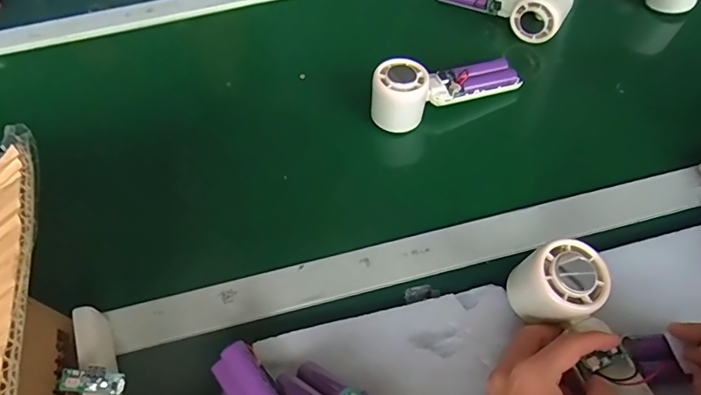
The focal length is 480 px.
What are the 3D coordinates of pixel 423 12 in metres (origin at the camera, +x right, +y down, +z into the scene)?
(0.099, -0.248, 0.656)

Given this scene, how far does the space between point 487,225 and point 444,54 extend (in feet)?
1.050

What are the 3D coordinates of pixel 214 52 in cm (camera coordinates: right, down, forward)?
(-21.6, -23.0, 77.8)

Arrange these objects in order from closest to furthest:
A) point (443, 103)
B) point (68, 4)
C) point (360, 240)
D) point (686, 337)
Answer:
point (686, 337) → point (443, 103) → point (360, 240) → point (68, 4)

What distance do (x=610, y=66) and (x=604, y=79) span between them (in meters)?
0.027

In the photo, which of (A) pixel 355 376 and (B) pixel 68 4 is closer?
(A) pixel 355 376

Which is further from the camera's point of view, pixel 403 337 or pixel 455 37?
pixel 455 37

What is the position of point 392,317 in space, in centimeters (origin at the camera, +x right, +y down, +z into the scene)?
(3.4, 9.7, 38.3)

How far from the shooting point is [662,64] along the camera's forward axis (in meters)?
0.652

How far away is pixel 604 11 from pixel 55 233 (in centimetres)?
114.8

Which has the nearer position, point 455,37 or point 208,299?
point 208,299

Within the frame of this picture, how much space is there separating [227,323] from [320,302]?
80mm

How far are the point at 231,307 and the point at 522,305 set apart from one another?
0.237 metres

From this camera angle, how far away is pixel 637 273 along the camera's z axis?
396 mm

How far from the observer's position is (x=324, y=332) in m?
0.374

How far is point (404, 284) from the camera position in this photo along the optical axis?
413 millimetres

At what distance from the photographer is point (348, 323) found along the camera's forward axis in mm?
380

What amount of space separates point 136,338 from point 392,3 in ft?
1.700

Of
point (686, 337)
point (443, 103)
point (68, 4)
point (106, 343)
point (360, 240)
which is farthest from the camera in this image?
point (68, 4)

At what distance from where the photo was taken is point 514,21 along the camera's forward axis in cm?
56.8

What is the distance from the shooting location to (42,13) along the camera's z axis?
72.3 cm

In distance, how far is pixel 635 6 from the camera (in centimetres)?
61.0

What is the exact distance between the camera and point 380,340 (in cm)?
37.5
